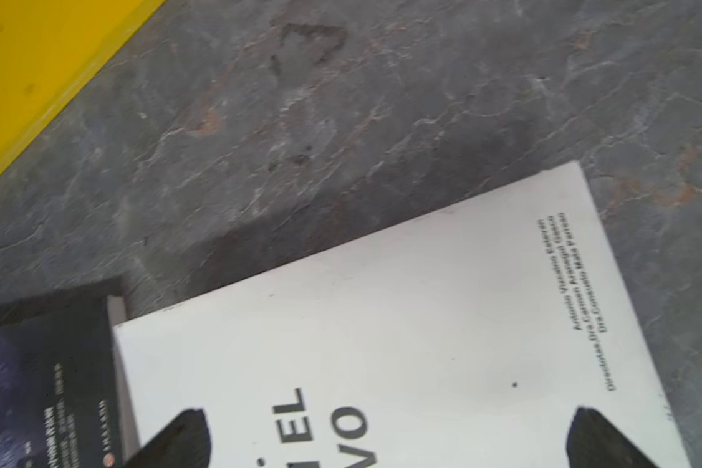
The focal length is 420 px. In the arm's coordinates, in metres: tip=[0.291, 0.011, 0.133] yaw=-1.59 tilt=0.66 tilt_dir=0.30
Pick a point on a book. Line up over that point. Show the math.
Book: at (391, 372)
Where the gripper would land: (428, 357)
Offset right in the picture ≈ -0.016 m
Offset up in the picture ≈ -0.005 m
Picture right, in the arm's axes = (cos(yaw), sin(yaw)) = (cos(-1.59), sin(-1.59)) = (-0.019, -1.000)
Picture up, in the arm's axes = (-sin(yaw), cos(yaw)) = (1.000, -0.019)
Move = offset right · picture right + offset up · picture up = -0.016 · (-0.019, -1.000) + (-0.005) · (1.000, -0.019) = (-0.005, 0.016) m
Target = tip + move = (0.291, 0.011) + (-0.005, 0.016) = (0.286, 0.027) m
Distance to move = √((-0.005)² + 0.016²) = 0.017 m
Lined up before the move (within 0.02 m)? 0.017 < 0.02, so yes
